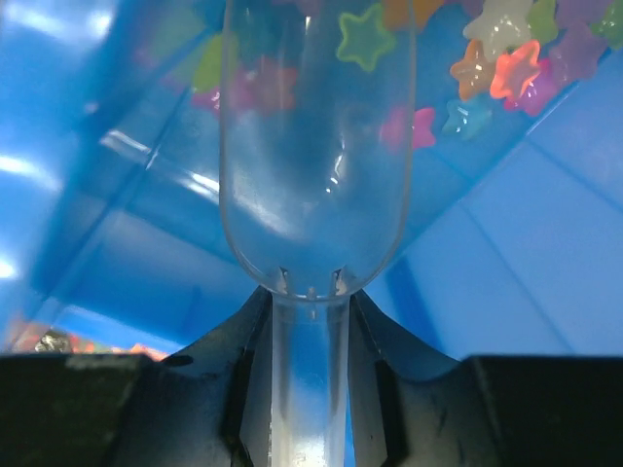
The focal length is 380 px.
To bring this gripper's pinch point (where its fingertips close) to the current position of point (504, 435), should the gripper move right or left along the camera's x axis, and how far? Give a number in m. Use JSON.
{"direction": "right", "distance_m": 0.018}

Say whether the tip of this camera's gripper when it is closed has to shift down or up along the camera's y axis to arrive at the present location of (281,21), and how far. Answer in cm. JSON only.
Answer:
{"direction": "up", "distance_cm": 9.6}

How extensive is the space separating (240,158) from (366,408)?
0.296 ft

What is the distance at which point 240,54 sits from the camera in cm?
13.6

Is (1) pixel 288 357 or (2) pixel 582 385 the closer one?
(2) pixel 582 385

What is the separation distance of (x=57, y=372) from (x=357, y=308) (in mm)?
85

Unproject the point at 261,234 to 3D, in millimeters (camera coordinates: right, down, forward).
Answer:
(-18, -1, 128)

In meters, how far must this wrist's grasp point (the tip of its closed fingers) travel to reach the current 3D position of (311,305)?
0.03

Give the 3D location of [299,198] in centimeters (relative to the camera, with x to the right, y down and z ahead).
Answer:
(-0.5, -1.3, 12.9)

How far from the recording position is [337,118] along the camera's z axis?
0.14 m

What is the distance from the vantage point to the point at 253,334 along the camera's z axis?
9.3cm

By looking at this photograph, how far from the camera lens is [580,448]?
2.9cm

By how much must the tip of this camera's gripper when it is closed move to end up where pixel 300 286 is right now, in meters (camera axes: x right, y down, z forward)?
(-0.003, -0.004, -0.029)

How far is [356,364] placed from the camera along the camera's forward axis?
4.17 inches

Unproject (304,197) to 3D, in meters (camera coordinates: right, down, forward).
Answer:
(-0.004, -0.013, 0.130)

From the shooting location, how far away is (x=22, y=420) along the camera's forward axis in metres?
0.03

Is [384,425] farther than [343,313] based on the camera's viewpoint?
No

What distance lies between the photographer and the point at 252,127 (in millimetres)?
133

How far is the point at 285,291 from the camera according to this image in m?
0.12

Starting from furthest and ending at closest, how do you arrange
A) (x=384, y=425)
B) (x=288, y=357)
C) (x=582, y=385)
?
1. (x=288, y=357)
2. (x=384, y=425)
3. (x=582, y=385)

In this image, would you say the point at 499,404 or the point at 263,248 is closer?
the point at 499,404

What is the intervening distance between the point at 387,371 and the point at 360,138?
0.307ft

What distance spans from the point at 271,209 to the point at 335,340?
0.157ft

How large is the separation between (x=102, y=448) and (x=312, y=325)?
0.09m

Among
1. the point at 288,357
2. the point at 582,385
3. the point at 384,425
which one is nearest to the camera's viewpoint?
the point at 582,385

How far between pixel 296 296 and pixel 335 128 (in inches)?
2.35

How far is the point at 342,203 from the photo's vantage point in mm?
131
